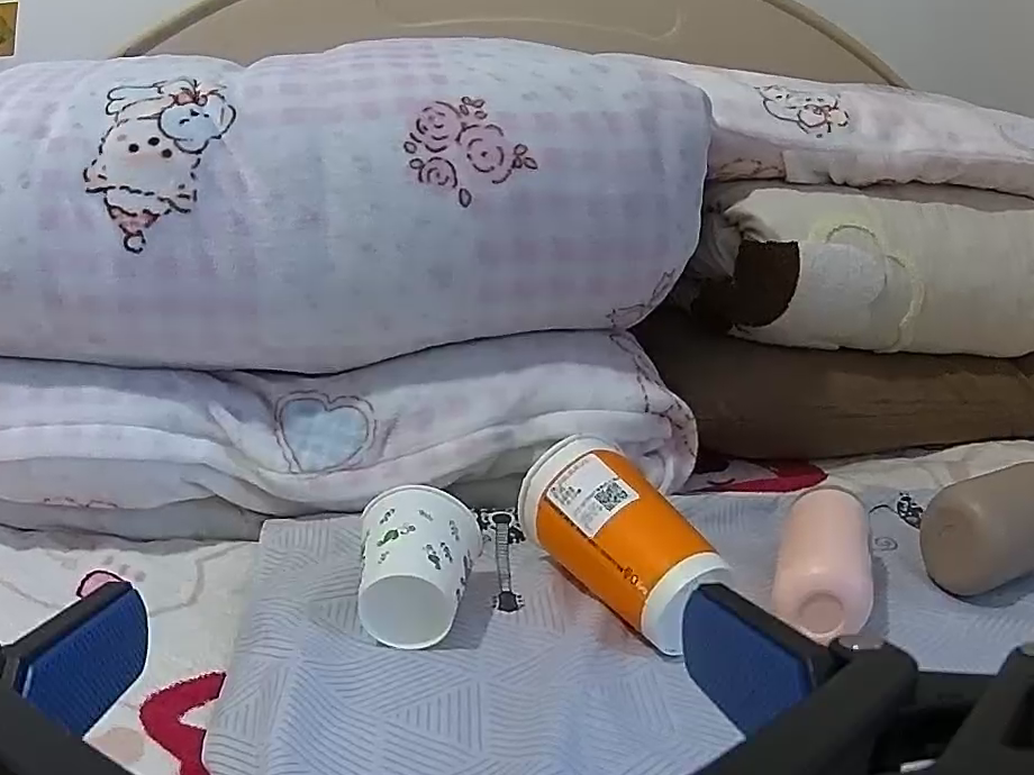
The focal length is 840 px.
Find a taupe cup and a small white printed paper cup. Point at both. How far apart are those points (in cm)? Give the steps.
Taupe cup: pixel (997, 527), depth: about 42.2 cm
Small white printed paper cup: pixel (417, 565), depth: about 44.0 cm
Offset in the image plane: about 36.1 cm
Depth offset = 44.0 - 42.2 = 1.8 cm
Straight-line distance = sqrt(offset in the image plane^2 + depth offset^2) = sqrt(36.1^2 + 1.8^2) = 36.1 cm
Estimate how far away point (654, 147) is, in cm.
54.7
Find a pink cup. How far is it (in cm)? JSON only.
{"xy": [827, 565], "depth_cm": 41.2}
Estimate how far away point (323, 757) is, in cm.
36.1
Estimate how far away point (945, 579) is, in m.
0.450
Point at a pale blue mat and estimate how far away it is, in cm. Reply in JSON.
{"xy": [463, 712], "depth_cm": 39.6}
